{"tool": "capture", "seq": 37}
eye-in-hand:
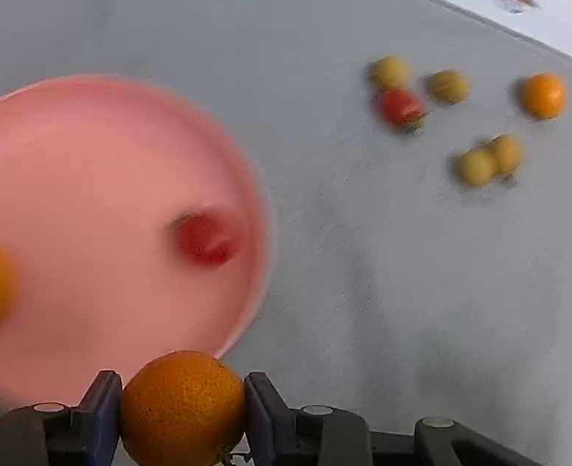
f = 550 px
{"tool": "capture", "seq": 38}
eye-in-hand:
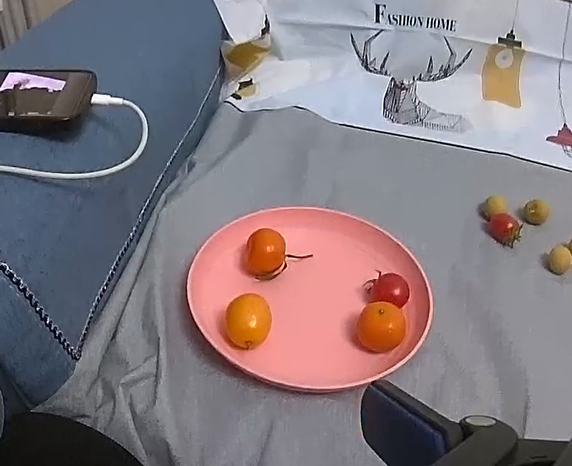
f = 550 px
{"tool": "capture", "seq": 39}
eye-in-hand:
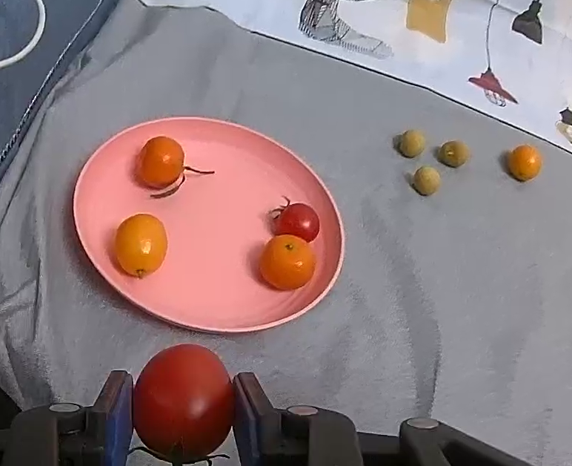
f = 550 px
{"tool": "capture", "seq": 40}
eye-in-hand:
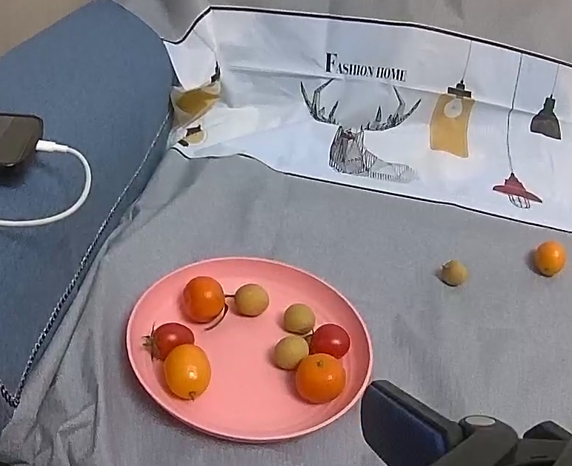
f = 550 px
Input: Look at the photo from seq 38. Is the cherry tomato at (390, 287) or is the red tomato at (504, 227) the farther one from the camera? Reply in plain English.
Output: I'd go with the red tomato.
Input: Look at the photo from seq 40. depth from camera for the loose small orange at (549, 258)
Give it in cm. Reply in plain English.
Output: Maybe 58.6 cm.
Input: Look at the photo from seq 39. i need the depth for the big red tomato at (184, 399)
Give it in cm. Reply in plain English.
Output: 12.6 cm.
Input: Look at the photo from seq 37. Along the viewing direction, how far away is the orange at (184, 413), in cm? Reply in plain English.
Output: The orange at (184, 413) sits about 12.1 cm away.
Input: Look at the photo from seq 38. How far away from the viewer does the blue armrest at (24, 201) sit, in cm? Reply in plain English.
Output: The blue armrest at (24, 201) sits about 31.4 cm away.
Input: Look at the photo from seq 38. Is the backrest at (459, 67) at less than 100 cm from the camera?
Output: yes
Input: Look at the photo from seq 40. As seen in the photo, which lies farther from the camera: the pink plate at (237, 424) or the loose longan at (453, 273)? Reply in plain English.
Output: Farther: the loose longan
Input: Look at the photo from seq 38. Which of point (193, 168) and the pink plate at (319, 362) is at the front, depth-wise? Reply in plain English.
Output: Should be the pink plate at (319, 362).
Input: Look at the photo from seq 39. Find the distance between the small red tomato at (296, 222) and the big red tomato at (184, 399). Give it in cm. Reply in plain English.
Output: Around 28.9 cm.
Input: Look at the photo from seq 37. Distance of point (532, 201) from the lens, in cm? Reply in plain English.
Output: 39.2 cm.
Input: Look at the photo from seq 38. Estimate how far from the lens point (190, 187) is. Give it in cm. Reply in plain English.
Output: Looks like 54.0 cm.
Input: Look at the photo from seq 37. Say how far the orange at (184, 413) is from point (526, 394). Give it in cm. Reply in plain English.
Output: It comes to 27.5 cm.
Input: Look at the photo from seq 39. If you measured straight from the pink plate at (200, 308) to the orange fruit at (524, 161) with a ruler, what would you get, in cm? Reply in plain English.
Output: About 40.8 cm apart.
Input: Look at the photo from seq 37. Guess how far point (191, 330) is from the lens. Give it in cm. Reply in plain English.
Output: 27.8 cm or so.
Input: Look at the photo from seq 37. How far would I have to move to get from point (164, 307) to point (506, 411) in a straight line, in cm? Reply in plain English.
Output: ~21.7 cm
